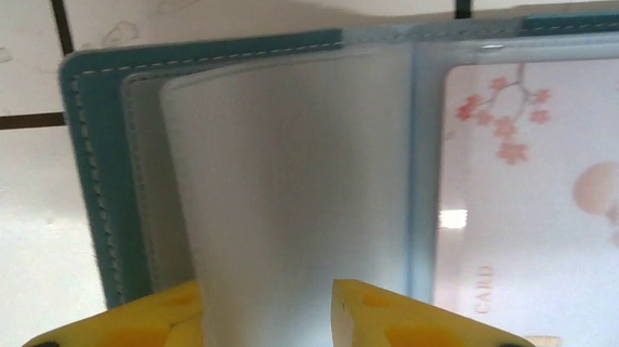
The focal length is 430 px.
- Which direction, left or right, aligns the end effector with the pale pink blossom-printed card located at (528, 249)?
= right
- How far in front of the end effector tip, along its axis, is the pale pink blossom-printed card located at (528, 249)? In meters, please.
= 0.012
